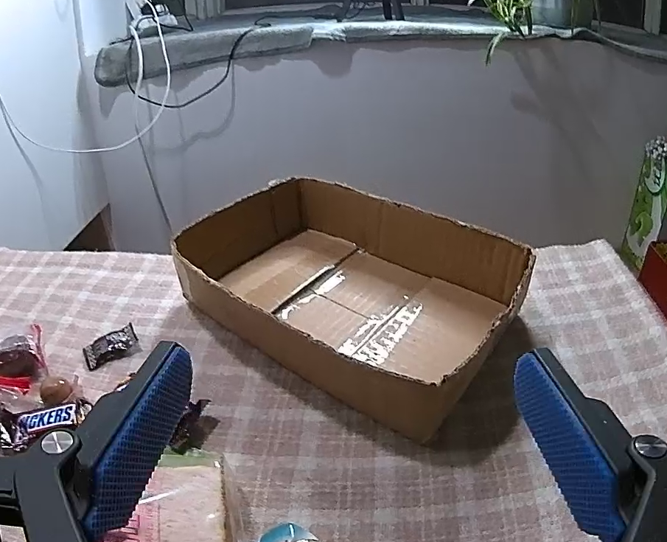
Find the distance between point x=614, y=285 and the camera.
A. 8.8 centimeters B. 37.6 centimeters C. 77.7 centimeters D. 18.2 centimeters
B
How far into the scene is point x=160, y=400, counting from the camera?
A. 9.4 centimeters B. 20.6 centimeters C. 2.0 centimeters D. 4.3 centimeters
A
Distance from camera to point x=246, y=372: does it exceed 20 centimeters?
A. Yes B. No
A
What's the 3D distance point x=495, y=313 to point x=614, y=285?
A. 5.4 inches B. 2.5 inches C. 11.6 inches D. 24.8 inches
A
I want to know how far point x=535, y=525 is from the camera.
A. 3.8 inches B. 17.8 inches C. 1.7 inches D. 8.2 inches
D
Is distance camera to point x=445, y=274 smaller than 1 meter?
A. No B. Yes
B
